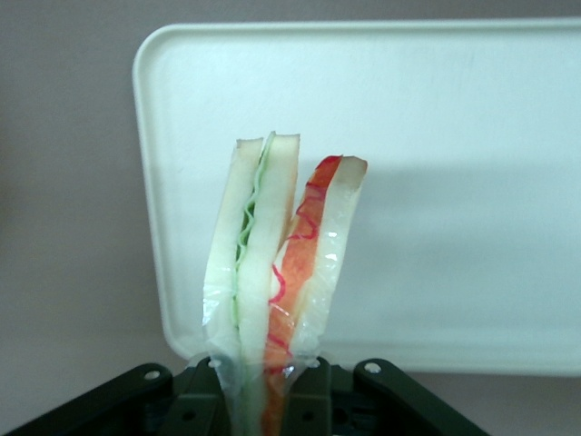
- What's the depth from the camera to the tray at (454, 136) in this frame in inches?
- 9.8 in
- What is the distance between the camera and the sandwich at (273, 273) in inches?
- 4.3 in
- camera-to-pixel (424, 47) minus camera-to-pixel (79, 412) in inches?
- 5.5 in
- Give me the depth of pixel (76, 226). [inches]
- 11.3 in
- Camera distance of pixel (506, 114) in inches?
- 9.6 in
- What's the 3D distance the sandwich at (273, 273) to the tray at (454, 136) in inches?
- 7.8 in
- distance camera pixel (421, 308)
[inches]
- 11.5 in
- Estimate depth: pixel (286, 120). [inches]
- 9.9 in
